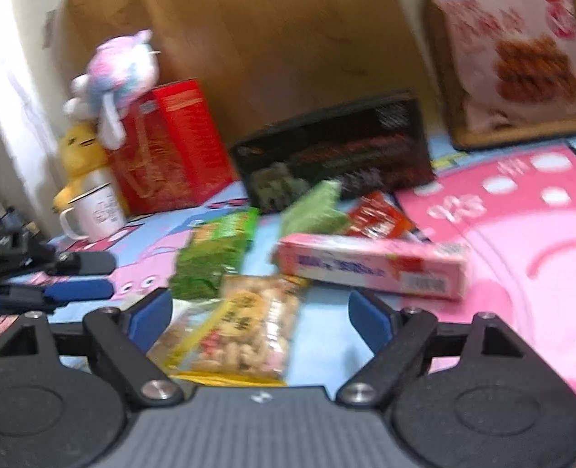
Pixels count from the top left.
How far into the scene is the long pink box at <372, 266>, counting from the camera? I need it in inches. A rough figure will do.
7 in
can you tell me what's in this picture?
a robot or hand-held gripper's dark fingers with grey-blue tips reach toward a colourful table scattered with packets and boxes, with a white mug off to the left.
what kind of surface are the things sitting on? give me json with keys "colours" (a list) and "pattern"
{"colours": ["pink", "light blue", "white"], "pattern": "printed with blotchy shapes"}
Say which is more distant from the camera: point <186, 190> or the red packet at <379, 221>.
point <186, 190>
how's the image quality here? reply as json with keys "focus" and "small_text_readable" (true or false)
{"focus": "soft and a bit blurry", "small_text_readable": false}
